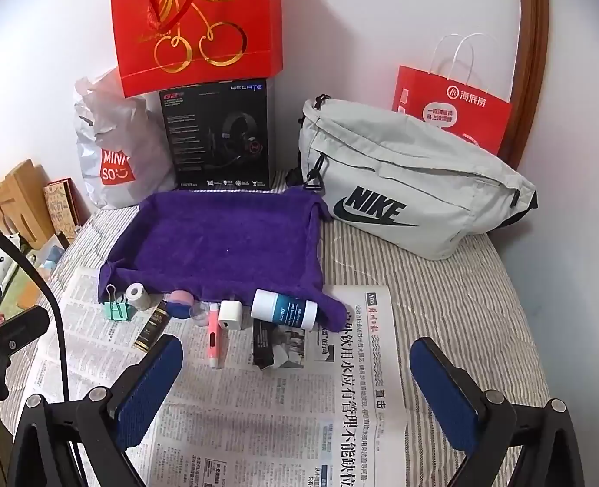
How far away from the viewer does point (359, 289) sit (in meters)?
0.358

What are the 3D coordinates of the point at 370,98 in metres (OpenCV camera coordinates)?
(0.148, -0.307, 0.490)

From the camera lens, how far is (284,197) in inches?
18.48

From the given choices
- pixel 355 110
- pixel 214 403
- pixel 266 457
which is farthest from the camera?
pixel 355 110

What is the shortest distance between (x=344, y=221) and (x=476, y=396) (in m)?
0.412

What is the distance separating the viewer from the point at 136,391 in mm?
62

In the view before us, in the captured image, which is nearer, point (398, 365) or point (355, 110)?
point (398, 365)

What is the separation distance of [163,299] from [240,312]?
0.422ft

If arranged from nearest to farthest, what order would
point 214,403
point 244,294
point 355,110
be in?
point 214,403 < point 244,294 < point 355,110

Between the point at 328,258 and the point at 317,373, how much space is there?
0.606 feet

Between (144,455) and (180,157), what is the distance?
1.698ft

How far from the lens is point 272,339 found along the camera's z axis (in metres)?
0.310

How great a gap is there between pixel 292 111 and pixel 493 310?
53.7 centimetres

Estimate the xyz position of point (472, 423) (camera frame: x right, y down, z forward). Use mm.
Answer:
(51, 51, 52)

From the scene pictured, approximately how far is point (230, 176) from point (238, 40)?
277mm

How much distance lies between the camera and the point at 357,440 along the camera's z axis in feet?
0.713

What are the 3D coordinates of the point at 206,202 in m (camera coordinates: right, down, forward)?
(-0.173, -0.078, 0.479)

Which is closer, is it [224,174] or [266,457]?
[266,457]

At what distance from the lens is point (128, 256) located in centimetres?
38.7

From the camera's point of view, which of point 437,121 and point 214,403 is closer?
point 214,403

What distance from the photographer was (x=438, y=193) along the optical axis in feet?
1.148

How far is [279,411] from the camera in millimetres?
242

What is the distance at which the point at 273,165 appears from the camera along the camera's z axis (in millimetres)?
563
